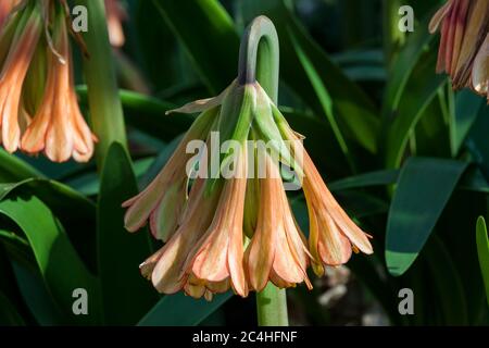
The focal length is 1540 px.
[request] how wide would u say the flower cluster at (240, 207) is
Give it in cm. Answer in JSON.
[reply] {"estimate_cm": 8.7}
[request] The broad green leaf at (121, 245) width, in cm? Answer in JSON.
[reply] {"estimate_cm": 2.6}
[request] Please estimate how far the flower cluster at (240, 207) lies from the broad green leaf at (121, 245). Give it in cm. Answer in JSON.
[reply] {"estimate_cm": 19.6}
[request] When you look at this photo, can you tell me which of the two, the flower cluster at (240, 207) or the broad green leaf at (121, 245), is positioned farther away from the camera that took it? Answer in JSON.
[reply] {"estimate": "broad green leaf"}
